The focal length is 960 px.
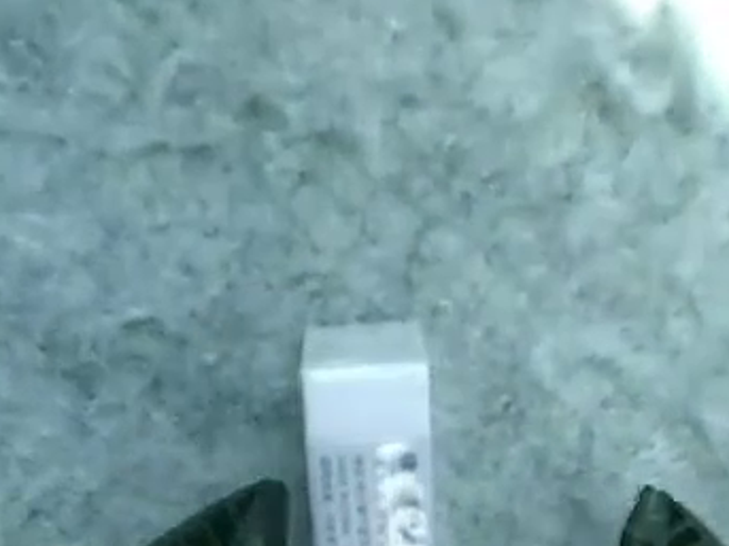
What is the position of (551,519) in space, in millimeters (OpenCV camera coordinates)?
(26, 35, 133)

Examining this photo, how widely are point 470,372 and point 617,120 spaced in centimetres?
3.7

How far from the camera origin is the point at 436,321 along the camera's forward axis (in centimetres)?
12.5

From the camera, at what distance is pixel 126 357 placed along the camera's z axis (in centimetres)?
12.6

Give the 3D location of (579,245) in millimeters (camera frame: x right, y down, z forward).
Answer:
(27, -3, 122)

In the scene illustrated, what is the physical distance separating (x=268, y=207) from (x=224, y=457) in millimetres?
36

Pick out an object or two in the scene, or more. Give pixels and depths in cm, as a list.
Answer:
- small white rectangular eraser [373,542]: 11.9 cm

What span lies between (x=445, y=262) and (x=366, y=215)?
12 mm

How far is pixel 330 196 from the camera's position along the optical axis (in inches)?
4.74

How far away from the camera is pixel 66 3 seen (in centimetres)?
11.5

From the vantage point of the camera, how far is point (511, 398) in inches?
5.03

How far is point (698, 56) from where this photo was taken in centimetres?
11.6

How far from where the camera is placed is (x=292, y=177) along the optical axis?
120 mm

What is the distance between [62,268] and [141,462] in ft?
0.09

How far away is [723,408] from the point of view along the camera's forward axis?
128 millimetres
